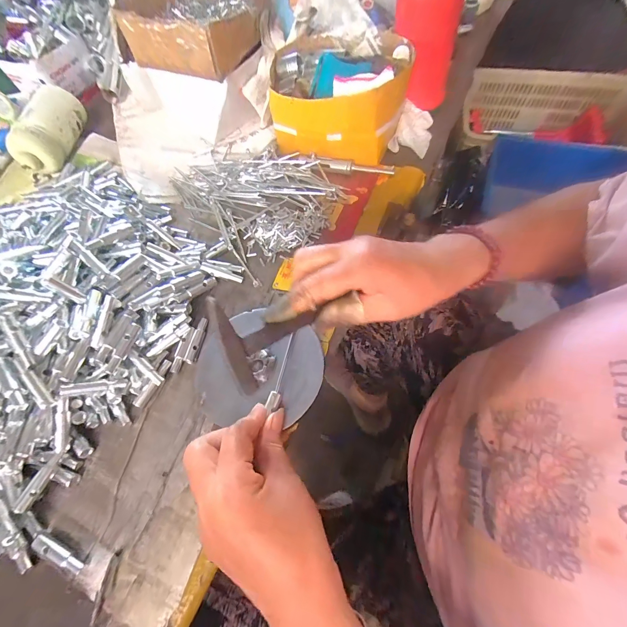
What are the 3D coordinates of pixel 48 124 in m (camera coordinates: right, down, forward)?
(-0.411, -0.293, 0.470)

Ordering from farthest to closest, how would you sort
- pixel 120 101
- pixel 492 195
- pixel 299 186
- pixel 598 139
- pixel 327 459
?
1. pixel 598 139
2. pixel 492 195
3. pixel 327 459
4. pixel 120 101
5. pixel 299 186

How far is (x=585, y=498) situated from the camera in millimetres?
188

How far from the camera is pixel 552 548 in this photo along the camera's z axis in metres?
0.194

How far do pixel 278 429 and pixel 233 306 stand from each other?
0.489ft

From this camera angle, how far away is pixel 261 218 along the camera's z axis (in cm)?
40.4

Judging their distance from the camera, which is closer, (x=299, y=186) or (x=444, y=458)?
(x=444, y=458)

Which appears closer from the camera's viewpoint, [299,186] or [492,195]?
[299,186]

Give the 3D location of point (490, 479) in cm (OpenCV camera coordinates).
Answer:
(14.1, 13.3, 24.2)

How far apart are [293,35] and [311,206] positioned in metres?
0.255

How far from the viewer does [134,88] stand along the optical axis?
51.2cm

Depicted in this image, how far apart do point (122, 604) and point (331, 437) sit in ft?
2.054

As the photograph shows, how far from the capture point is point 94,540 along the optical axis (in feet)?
0.837

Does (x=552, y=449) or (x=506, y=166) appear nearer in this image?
(x=552, y=449)

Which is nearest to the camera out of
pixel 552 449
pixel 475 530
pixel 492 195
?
pixel 552 449

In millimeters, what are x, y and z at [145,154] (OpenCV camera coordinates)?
(-284, -268, 512)

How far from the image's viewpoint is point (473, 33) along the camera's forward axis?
0.546m

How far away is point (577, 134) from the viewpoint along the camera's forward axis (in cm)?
109.3

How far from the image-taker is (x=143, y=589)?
0.234 meters

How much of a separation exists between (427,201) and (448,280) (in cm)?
74.5

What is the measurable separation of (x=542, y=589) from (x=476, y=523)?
0.189ft

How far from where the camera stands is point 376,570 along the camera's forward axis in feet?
1.131

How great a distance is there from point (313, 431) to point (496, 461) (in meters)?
0.628
